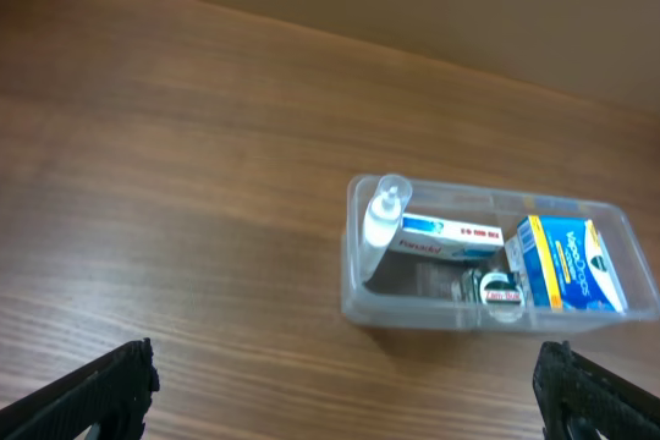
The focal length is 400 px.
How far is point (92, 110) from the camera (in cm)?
48.3
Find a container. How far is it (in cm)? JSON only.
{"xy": [379, 307], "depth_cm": 35.2}
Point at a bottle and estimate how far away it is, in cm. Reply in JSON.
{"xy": [390, 199], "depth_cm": 33.7}
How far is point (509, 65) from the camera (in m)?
0.666
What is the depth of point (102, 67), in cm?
52.1
